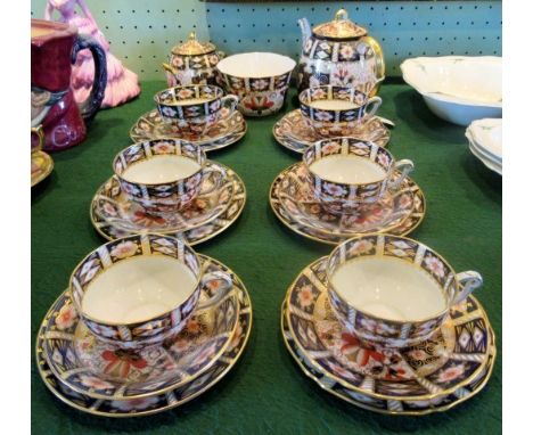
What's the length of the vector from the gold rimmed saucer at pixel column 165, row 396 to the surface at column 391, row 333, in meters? approx. 0.170 meters
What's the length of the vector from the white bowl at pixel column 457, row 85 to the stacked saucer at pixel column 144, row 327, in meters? approx. 0.558 meters
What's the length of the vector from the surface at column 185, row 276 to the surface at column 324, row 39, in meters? approx. 0.390 meters
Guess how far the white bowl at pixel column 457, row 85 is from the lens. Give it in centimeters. approx. 89.9 centimeters
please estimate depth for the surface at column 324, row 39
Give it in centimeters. approx. 84.8 centimeters
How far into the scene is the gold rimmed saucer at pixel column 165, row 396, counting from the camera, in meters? approx. 0.520 meters
